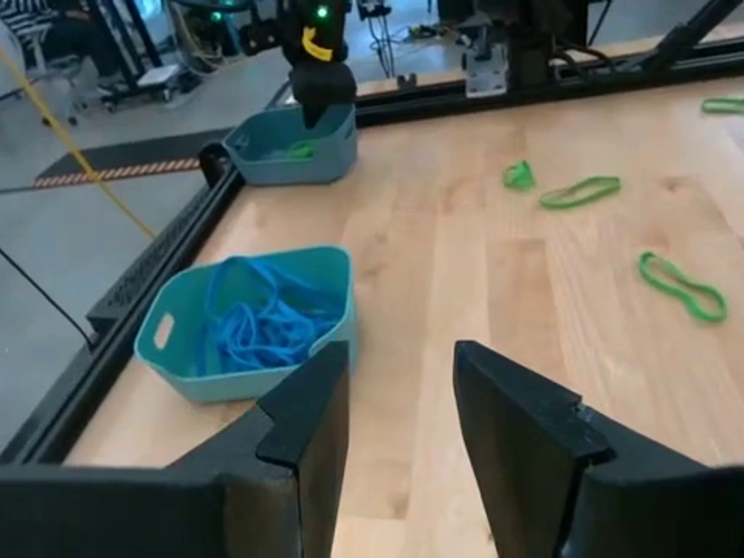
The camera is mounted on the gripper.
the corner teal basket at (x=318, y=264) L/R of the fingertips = left
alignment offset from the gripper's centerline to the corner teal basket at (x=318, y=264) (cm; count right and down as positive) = (-4.3, 6.5)
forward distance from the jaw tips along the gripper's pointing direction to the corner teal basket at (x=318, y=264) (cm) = 28.0
